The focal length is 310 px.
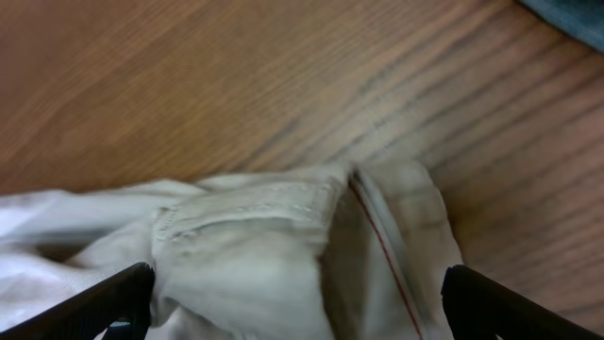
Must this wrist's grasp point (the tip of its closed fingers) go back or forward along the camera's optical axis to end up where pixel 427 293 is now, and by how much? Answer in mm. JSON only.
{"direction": "forward", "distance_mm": 35}

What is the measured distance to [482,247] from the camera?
0.128 metres

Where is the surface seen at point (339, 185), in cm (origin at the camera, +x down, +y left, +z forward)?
(0.8, -1.8, 14.2)

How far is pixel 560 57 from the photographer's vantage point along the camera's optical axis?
0.400 feet

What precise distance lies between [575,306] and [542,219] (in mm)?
34

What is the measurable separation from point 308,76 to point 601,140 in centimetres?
12.3

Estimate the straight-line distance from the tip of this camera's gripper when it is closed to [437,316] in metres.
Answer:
0.073

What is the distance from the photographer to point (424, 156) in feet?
0.448

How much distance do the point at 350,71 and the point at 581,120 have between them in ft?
0.313

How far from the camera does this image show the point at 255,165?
0.163 m

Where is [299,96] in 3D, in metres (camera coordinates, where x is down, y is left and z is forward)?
(-0.037, 0.000, 0.156)

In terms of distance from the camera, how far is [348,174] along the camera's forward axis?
144mm

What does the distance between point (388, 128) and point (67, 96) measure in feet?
0.706

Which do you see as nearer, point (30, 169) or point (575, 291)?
point (575, 291)

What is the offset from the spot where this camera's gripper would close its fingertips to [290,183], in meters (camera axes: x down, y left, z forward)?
(-0.028, 0.004, 0.052)

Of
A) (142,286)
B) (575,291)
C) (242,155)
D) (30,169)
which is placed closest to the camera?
(142,286)

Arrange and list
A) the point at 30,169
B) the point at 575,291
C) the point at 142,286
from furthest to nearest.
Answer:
1. the point at 30,169
2. the point at 575,291
3. the point at 142,286

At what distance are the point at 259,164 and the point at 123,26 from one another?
13.4 cm

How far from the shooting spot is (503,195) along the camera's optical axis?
0.414 feet

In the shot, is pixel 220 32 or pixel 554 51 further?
pixel 220 32

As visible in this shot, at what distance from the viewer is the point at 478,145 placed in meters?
0.130

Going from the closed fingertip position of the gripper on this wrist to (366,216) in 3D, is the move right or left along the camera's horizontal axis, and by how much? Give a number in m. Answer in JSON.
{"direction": "right", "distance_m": 0.031}

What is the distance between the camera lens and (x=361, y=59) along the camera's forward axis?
147 mm

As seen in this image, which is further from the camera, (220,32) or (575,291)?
(220,32)

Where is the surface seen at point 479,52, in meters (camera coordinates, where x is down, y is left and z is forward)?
(-0.050, -0.078, 0.131)

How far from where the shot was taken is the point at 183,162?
0.580 feet

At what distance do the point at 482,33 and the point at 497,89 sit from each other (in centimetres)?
2.5
